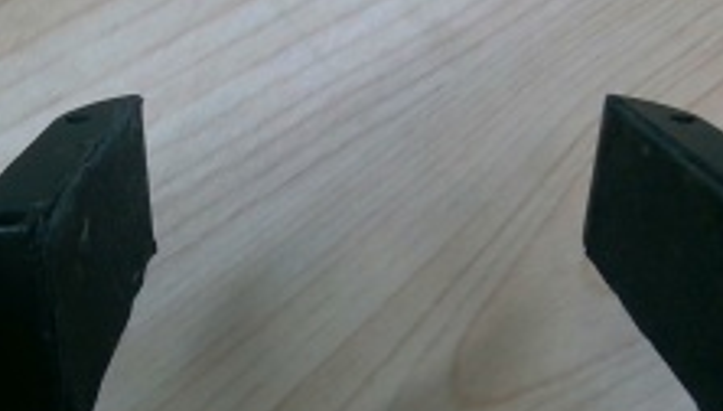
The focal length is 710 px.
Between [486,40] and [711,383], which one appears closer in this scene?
[711,383]

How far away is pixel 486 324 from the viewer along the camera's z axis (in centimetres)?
12.4

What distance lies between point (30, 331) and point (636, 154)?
7.7 cm

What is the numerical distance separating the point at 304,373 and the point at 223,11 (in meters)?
0.07

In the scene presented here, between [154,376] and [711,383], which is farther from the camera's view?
[154,376]

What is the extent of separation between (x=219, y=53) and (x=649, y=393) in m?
0.10

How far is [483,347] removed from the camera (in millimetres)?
122

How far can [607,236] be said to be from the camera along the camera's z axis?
106mm

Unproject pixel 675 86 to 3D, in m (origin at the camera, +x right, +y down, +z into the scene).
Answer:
(0.061, -0.023, 0.139)

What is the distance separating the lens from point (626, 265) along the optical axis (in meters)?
0.10

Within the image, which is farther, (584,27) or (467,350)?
(584,27)

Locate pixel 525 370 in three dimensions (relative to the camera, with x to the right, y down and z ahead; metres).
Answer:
(0.027, 0.027, 0.121)

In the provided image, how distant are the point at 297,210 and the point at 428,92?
34 mm

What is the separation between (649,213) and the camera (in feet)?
0.31

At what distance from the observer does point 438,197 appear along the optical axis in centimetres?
13.1

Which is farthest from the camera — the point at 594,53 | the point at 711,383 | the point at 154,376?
the point at 594,53

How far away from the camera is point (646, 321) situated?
9.5 cm

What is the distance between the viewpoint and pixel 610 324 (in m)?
0.12

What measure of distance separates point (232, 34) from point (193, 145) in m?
0.03

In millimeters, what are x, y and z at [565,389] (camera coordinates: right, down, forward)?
(33, 30, 120)

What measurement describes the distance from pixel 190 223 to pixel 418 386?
50 mm

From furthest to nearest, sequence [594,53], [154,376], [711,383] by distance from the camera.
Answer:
[594,53], [154,376], [711,383]

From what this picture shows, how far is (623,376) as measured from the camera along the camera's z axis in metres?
0.12
